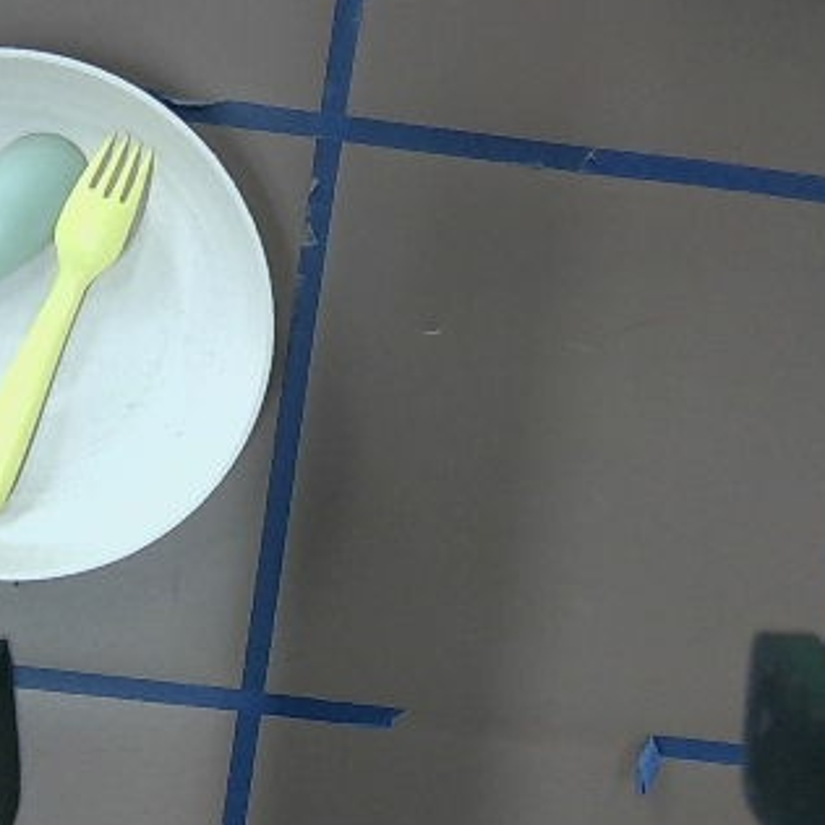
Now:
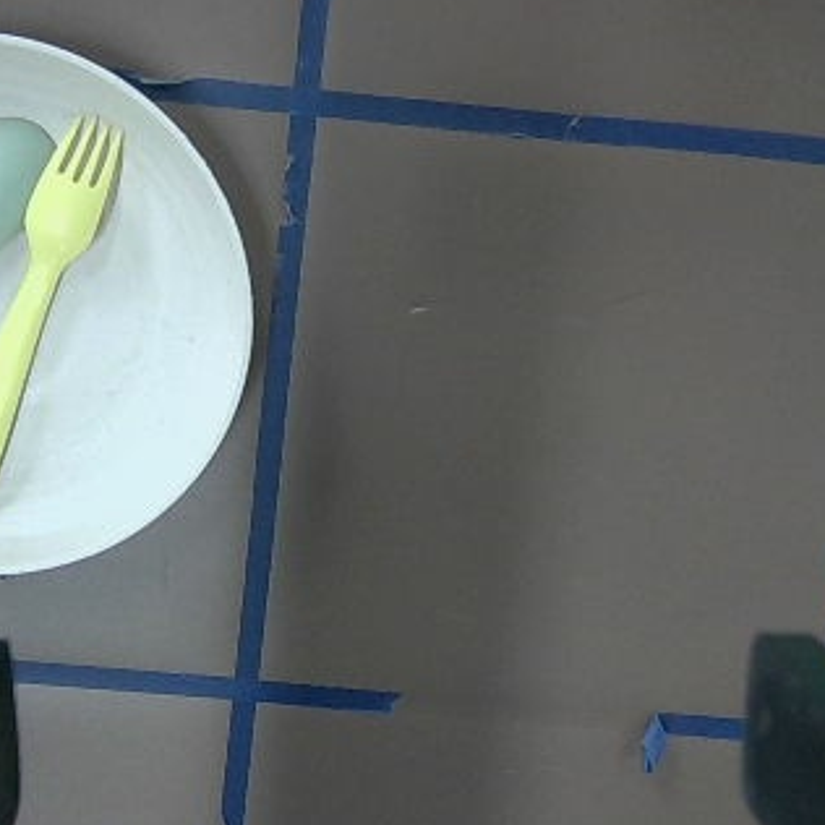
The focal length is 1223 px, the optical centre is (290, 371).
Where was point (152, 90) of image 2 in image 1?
[184, 110]
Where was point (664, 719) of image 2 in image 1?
[659, 741]
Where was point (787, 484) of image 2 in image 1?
[787, 513]
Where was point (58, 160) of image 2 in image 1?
[90, 176]
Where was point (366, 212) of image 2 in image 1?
[387, 236]
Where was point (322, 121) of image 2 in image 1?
[347, 146]
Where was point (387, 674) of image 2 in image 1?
[392, 690]
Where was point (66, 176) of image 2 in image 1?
[97, 192]
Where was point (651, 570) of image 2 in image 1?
[652, 594]
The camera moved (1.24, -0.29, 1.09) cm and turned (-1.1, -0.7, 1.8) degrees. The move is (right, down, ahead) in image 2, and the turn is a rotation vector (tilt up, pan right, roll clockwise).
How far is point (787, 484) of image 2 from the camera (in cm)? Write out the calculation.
Same point in image 1: (787, 513)
Lens distortion: small
With the camera's turn undone = (787, 513) rotated by (1.1, 0.7, -1.8) degrees = (807, 474)
Parallax in x = 807 - 787 = 20 px
Pixels from centre = 807 - 290 = 517 px
Depth = (focal length * move right - pixels from centre * move ahead) / parallax = (1223 * 1.24 - 517 * 1.09) / 20 = (1516.52 - 563.53) / 20 = 952.99 / 20 = 47.6 cm
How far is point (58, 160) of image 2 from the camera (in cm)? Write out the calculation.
Same point in image 1: (90, 176)
Lens distortion: small
With the camera's turn undone = (90, 176) rotated by (1.1, 0.7, -1.8) degrees = (98, 158)
Parallax in x = 98 - 58 = 40 px
Pixels from centre = 98 - 290 = -192 px
Depth = (focal length * move right - pixels from centre * move ahead) / parallax = (1223 * 1.24 - (-192) * 1.09) / 40 = (1516.52 - (-209.28)) / 40 = 1725.8 / 40 = 43.1 cm
